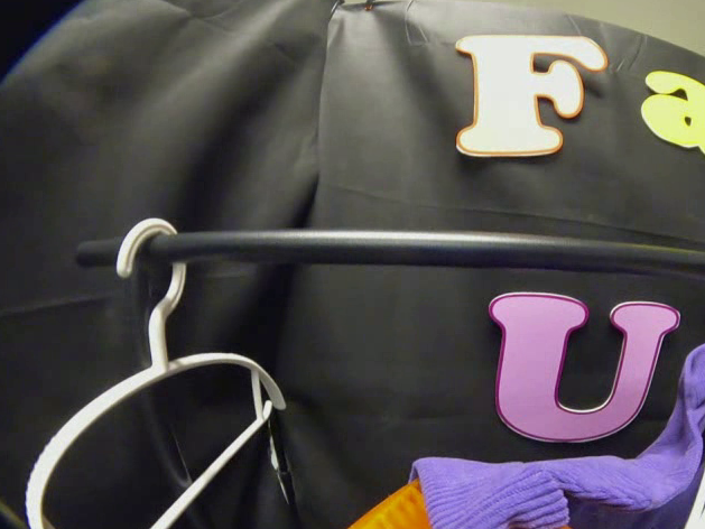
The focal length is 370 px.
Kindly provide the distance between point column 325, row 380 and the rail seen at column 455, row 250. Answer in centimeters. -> I'd say 41.6 cm.
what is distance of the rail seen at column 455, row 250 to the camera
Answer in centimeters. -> Roughly 14.6 cm from the viewpoint.
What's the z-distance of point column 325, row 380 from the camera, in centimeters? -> About 50.2 cm.
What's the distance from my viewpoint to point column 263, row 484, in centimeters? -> 47.6 cm from the camera.
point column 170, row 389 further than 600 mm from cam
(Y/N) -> N
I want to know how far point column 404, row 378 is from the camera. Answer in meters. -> 0.490 m or so.
